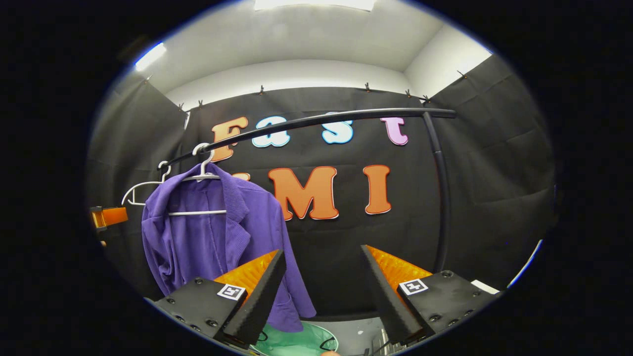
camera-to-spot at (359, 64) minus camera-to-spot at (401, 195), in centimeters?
about 70.7 cm
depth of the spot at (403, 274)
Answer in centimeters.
about 8.1 cm
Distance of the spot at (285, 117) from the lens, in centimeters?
about 100.1 cm
